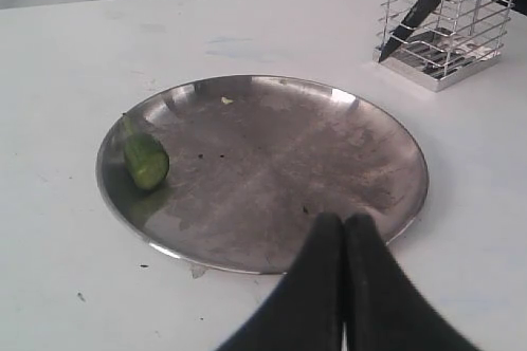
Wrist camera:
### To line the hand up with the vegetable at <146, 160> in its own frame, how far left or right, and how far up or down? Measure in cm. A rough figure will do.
Left by 14 centimetres and down by 10 centimetres.

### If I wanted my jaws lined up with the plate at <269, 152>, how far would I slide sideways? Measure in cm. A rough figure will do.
Left by 6 centimetres.

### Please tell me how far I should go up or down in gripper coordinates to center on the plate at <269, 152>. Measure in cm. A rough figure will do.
Down by 12 centimetres.

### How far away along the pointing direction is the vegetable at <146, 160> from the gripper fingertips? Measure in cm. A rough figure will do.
25 centimetres.

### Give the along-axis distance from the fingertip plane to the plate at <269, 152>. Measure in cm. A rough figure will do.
32 centimetres.

